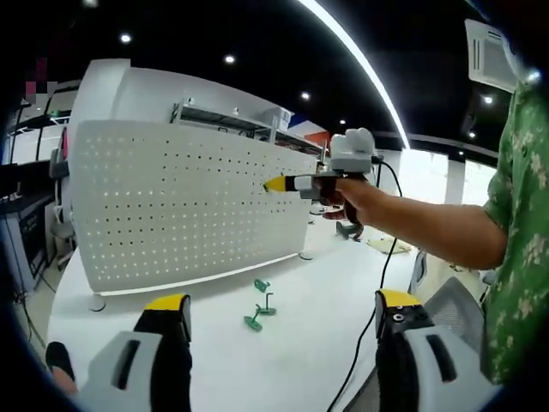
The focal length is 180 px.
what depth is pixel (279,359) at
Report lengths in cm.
22.8 cm
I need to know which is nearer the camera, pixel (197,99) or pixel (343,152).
pixel (343,152)
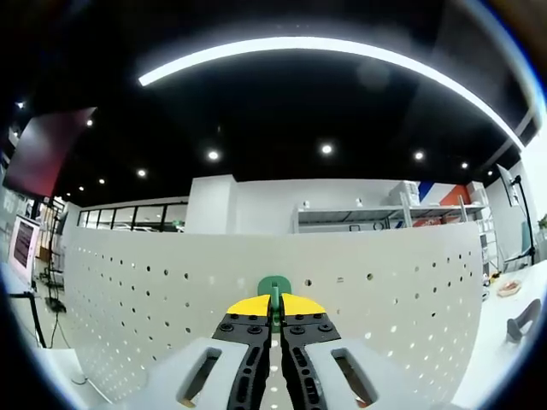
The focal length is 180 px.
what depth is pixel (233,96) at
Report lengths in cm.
180.5 cm
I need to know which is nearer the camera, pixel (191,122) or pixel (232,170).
pixel (191,122)
